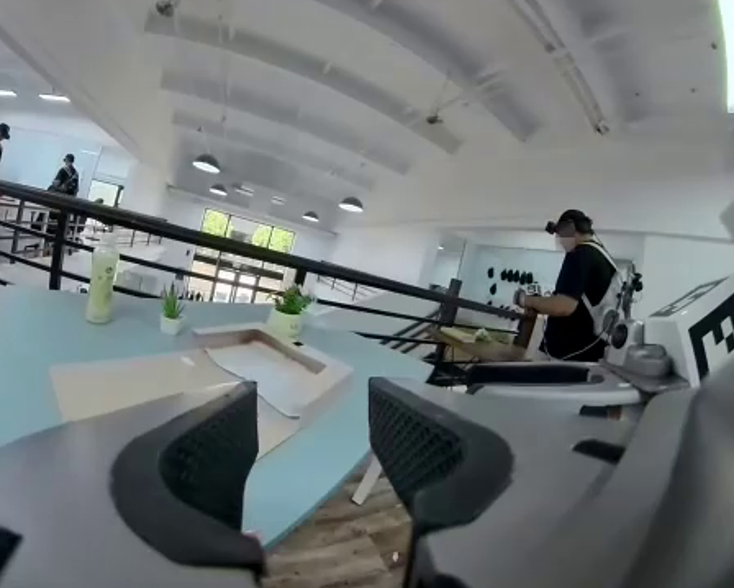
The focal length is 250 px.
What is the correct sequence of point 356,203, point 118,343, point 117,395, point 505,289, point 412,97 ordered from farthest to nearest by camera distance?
point 505,289 → point 356,203 → point 412,97 → point 118,343 → point 117,395

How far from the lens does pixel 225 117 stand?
3840mm

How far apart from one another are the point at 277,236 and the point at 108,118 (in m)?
5.007

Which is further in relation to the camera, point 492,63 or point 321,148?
point 321,148

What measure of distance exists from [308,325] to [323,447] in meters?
0.731

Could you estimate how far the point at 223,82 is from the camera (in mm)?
2977

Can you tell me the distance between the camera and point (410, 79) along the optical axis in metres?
2.754

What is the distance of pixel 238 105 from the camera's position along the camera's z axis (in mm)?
3458

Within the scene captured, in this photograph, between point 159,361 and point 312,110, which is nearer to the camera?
point 159,361

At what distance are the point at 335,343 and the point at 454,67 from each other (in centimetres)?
339.5

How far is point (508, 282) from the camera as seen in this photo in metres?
5.645

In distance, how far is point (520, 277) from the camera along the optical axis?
5485 millimetres

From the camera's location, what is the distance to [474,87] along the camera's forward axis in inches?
98.76

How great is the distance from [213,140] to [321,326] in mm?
6202

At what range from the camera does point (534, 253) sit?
5360 millimetres

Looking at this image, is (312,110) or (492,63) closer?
(492,63)

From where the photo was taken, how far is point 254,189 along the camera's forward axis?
19.354 ft

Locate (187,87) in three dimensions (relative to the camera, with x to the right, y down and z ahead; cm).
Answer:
(-311.5, -376.1, 284.4)

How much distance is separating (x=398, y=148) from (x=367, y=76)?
2036mm

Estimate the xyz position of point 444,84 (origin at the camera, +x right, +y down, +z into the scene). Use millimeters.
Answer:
(1190, -2785, 2717)

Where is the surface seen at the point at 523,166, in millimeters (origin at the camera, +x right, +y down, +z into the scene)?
(2725, -2052, 3670)

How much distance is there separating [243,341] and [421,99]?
4132 millimetres

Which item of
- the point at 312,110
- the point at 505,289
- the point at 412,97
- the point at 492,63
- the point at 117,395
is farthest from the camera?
the point at 505,289
